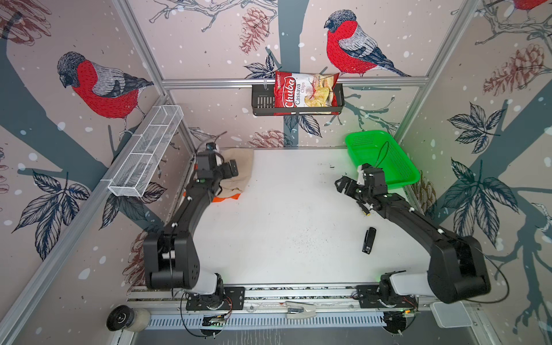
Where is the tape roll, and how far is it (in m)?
(120, 317), 0.619 m
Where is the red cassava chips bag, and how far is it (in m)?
(295, 93), 0.893 m
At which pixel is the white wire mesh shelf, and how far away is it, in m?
(132, 178), 0.708 m
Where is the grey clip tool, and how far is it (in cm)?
(295, 309), 70.8 cm
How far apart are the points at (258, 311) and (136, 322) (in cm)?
38.3
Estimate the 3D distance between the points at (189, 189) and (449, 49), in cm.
109.1
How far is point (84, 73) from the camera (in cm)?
60.8
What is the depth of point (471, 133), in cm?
73.6
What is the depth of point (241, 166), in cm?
110.9
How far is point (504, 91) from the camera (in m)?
0.623
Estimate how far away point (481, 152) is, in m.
0.701
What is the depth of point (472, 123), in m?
0.731
